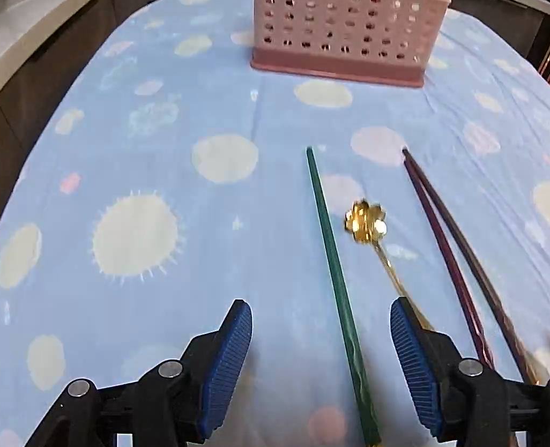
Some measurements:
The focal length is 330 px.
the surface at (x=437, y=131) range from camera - 10.3 inches
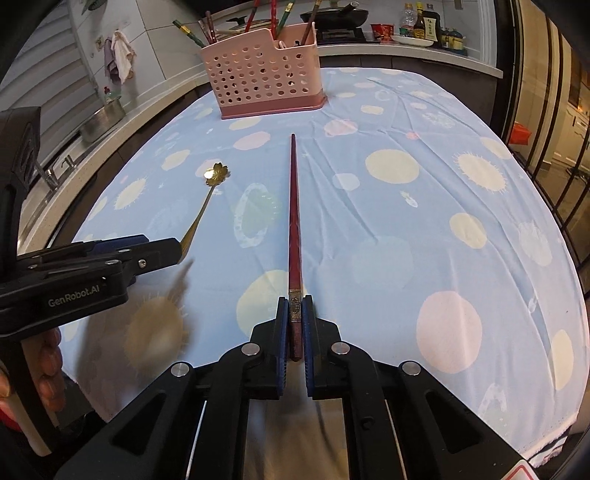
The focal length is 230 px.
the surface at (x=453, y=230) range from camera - 5.5 inches
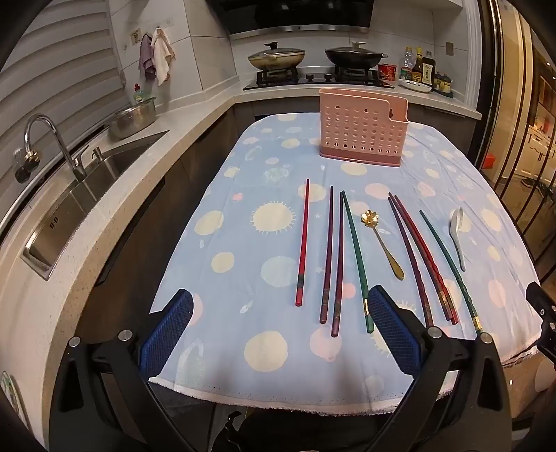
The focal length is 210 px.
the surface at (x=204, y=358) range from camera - 7.6 inches
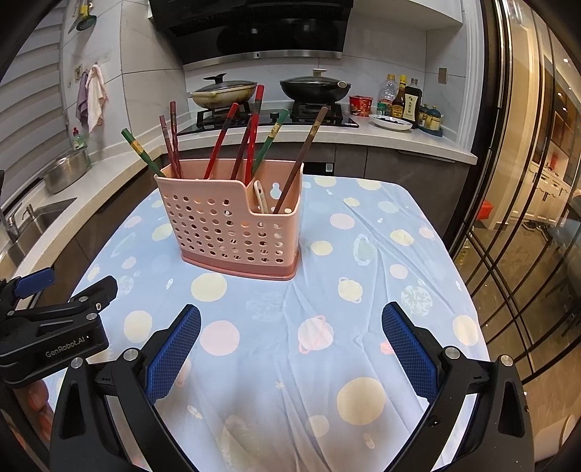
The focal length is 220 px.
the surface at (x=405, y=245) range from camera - 14.1 inches
